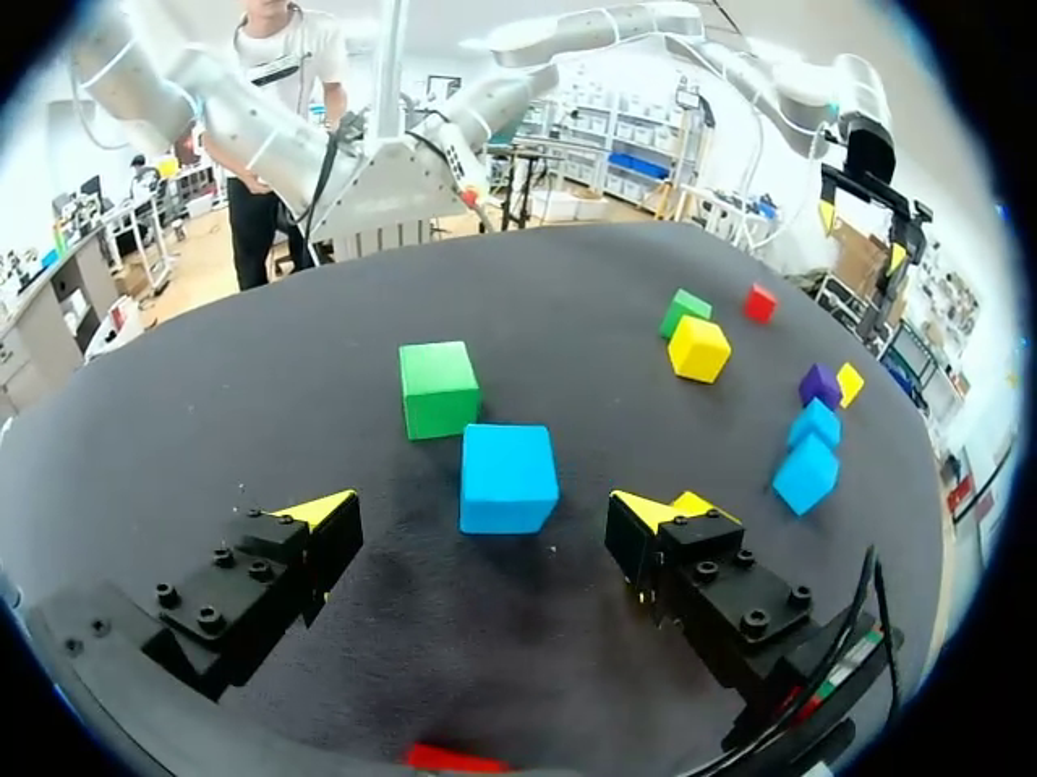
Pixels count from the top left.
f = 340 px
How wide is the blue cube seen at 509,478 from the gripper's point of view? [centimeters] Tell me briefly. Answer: Something like 3.0 cm.
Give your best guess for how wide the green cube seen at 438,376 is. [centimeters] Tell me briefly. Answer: About 2.9 cm.
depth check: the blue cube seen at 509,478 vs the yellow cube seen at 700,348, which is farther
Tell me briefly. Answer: The yellow cube is the farther one.
